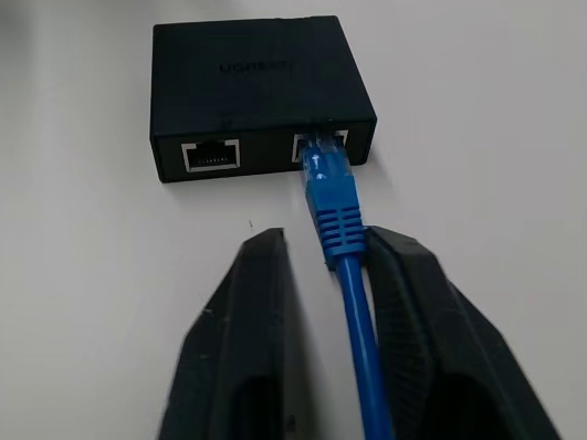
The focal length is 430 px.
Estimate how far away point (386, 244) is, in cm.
8.6
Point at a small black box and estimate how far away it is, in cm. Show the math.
Position in the image: (243, 86)
Edge pixels: (152, 104), (366, 92)
Span in the image = sqrt((366 - 152)**2 + (104 - 92)**2) = 214 px
True span ~ 5.5 cm
Distance = focal length * true span / span in the image = 430 * 5.5 / 214 = 11.1 cm
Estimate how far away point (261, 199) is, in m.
0.115
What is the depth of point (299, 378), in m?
0.091
